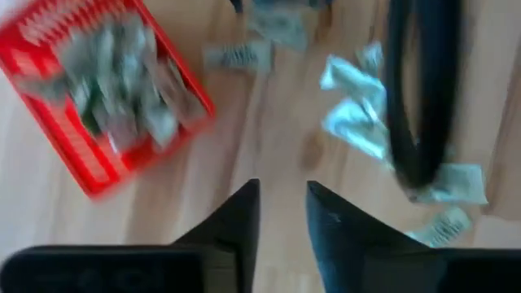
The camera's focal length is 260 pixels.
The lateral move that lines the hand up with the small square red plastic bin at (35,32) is 0.193 meters to the left.
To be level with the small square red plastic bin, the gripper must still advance 0.132 meters.
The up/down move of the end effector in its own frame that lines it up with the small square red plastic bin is 0.072 meters up.
